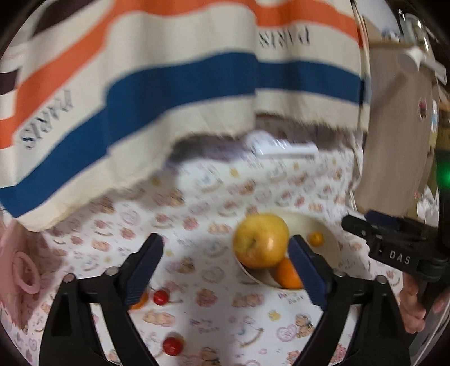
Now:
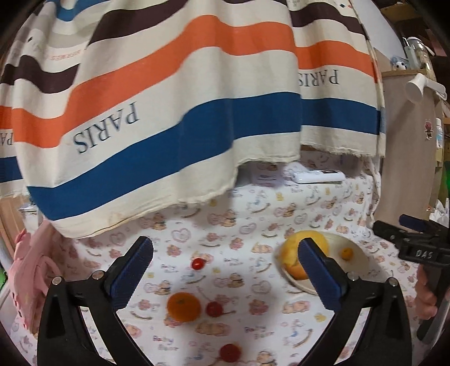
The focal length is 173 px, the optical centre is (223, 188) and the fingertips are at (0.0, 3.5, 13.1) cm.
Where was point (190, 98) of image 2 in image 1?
[109, 74]
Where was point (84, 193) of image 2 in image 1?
[37, 187]
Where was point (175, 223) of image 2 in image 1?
[122, 206]
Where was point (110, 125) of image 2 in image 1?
[51, 116]
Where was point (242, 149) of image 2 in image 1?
[181, 121]
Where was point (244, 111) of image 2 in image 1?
[181, 78]
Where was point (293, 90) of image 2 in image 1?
[244, 50]
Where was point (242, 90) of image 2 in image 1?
[177, 55]
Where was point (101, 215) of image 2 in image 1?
[52, 207]
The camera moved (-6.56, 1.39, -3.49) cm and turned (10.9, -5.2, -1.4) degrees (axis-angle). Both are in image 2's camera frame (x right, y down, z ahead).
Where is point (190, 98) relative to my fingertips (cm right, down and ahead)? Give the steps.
Match in image 1: (109, 74)
Lens distortion: too large to triangulate
Estimated depth: about 18.9 cm
Right of the camera: about -4.1 cm
Down from the camera: about -10.9 cm
Offset = (right, down, depth) - fingertips = (-4.1, -10.9, 18.9) - (0.0, 3.5, 13.1) = (-4.1, -14.4, 5.8) cm
Between the fingers? no
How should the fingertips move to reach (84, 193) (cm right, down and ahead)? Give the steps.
Match in image 1: (37, 187)
Lens distortion: too large to triangulate
Estimated depth: about 21.7 cm
Right of the camera: about -23.0 cm
Down from the camera: about 0.9 cm
Offset = (right, down, depth) - fingertips = (-23.0, 0.9, 21.7) - (0.0, 3.5, 13.1) = (-23.0, -2.6, 8.6) cm
Between the fingers? no
